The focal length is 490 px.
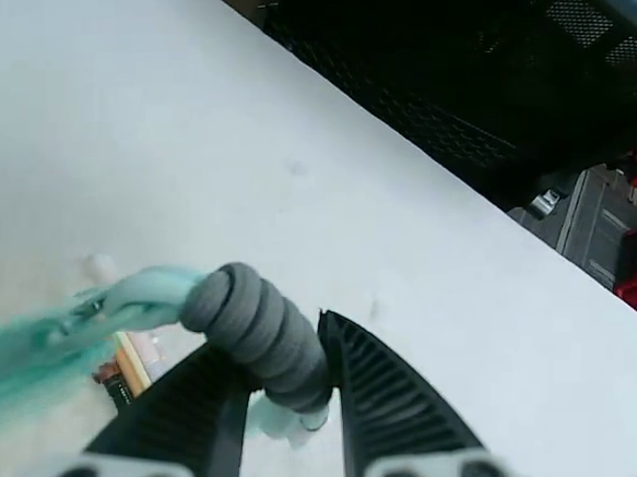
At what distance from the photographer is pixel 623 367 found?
16.71 inches

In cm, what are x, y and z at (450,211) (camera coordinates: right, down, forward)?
(11.7, -2.4, 43.6)

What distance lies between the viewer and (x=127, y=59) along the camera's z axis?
0.393 m

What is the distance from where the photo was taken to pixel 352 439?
0.090 meters

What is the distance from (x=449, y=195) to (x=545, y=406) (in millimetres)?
189

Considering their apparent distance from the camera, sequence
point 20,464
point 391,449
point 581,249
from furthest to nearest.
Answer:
point 581,249
point 20,464
point 391,449

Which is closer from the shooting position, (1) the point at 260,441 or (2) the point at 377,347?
(2) the point at 377,347

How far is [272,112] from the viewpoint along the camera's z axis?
0.416 m

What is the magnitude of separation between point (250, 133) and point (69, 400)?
23.1 cm

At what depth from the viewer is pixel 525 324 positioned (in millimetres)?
411

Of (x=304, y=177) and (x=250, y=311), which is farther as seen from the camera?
(x=304, y=177)

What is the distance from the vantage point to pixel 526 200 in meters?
0.635

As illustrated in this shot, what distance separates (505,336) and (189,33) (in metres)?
0.364

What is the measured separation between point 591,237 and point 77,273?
1.554 meters

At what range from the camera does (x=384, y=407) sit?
96 mm

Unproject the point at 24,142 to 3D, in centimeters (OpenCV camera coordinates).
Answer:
(-20.1, -6.6, 33.9)

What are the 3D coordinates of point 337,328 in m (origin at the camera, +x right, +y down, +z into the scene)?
(0.005, 0.023, 0.128)

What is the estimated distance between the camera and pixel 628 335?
1.442 feet

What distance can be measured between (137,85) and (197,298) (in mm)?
328

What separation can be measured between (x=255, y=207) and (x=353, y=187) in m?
0.088

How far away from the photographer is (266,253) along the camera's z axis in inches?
14.27

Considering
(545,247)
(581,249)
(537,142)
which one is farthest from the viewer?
(581,249)

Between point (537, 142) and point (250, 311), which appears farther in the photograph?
point (537, 142)
